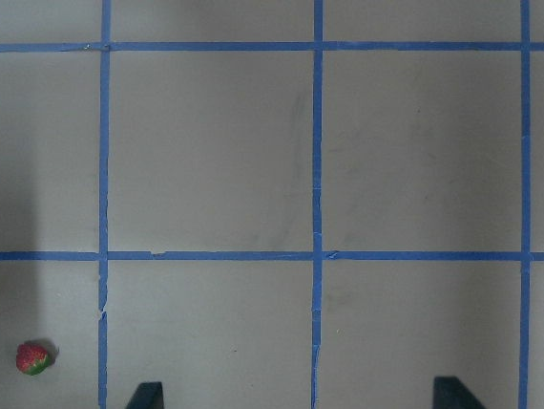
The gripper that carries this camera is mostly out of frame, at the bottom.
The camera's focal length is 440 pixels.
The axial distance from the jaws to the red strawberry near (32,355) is 12.3 in.
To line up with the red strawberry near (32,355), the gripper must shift left.
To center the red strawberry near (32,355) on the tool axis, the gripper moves 10.5 in left and 4.5 in down.
